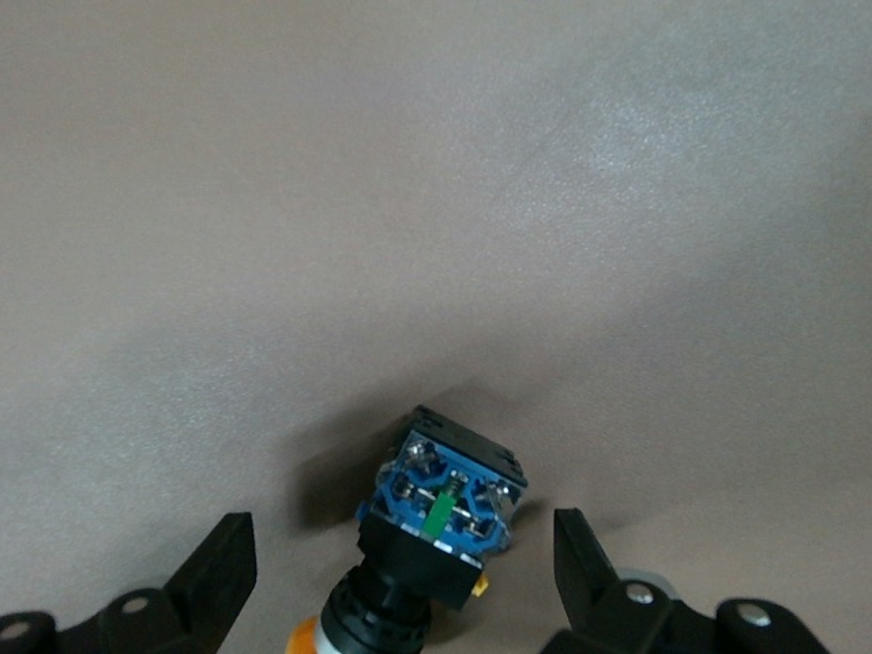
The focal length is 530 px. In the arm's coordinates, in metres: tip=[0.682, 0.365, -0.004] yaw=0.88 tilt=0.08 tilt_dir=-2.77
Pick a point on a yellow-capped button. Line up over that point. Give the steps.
Yellow-capped button: at (432, 526)
Going straight down, the gripper lands at: (404, 521)
Error right in the picture: about 0.010 m
Error up in the picture: about 0.011 m
Picture right, in the arm's axes = (cos(yaw), sin(yaw)) = (cos(0.88), sin(0.88)) = (0.637, 0.771)
Picture up, in the arm's axes = (-sin(yaw), cos(yaw)) = (-0.771, 0.637)
Move = error right * picture right + error up * picture up = 0.010 * (0.637, 0.771) + 0.011 * (-0.771, 0.637) = (-0.002, 0.015) m
New position = tip + move = (0.682, 0.365) + (-0.002, 0.015) = (0.680, 0.380) m
Distance to move = sqrt((-0.002)^2 + 0.015^2) = 0.015 m
Lined up to begin with (within 0.02 m)? 0.015 < 0.02, so yes
